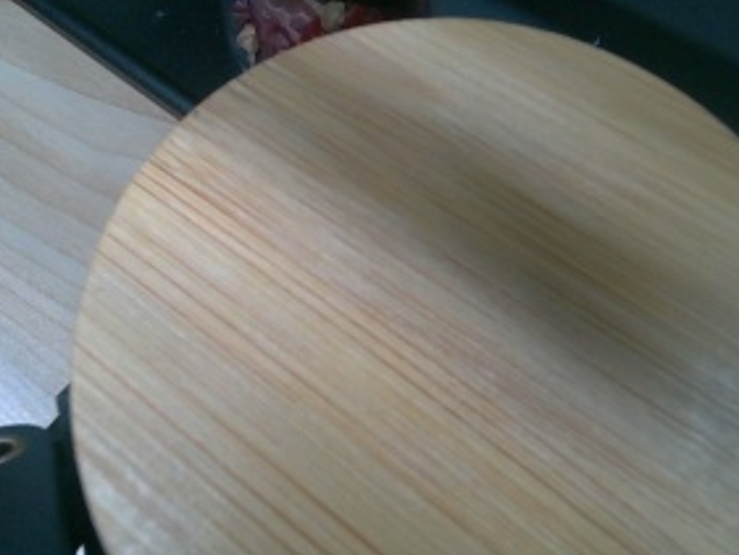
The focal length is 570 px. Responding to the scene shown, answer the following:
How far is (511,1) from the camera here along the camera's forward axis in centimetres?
19.1

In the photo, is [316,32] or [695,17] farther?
[695,17]

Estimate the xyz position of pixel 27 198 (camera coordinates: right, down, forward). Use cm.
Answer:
(-10.1, -2.3, 16.4)

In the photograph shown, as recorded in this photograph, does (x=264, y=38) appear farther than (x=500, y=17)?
No

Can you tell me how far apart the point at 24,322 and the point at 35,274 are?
1.4 cm

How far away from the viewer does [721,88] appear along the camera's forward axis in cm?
18.1

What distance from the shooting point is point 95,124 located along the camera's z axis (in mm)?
176

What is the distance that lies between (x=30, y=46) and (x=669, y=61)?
8.22 inches

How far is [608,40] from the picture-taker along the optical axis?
187 mm

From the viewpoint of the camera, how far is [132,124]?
0.578 ft

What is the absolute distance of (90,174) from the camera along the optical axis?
0.17 m

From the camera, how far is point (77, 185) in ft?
0.55

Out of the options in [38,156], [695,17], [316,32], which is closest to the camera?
[316,32]

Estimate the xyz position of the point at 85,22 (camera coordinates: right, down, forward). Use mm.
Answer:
(-85, -76, 168)

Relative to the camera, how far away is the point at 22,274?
0.15m

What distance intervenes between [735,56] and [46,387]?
0.23 metres

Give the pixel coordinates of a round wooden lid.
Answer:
(472, 314)

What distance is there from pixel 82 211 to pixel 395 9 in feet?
0.34
